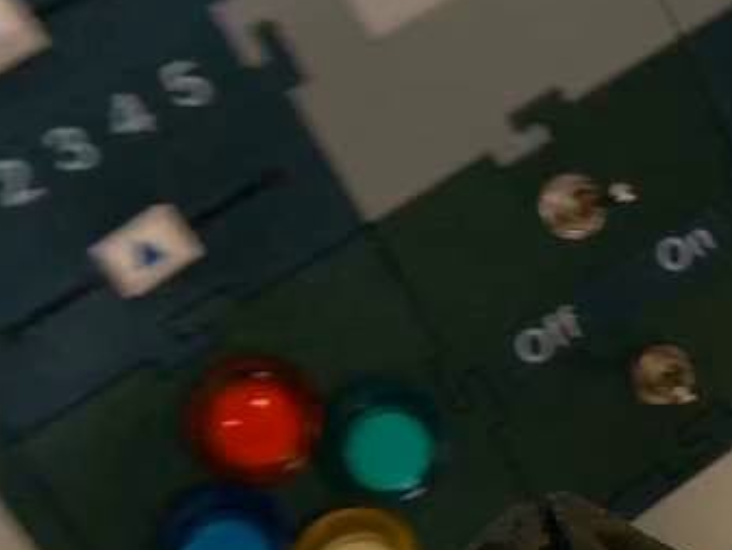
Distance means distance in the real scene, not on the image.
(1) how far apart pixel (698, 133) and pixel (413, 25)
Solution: The distance is about 8.3 cm.
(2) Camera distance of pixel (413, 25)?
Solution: It's roughly 24.3 cm from the lens.
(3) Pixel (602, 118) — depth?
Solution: It's about 25.2 cm away.
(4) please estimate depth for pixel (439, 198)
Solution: Looks like 24.5 cm.
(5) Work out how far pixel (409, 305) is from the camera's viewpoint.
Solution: About 24.5 cm.
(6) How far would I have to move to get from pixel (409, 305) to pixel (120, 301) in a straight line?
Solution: It comes to 7.0 cm.
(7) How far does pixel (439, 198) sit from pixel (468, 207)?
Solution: Best guess: 0.8 cm.
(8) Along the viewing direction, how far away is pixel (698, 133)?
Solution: Roughly 25.6 cm.
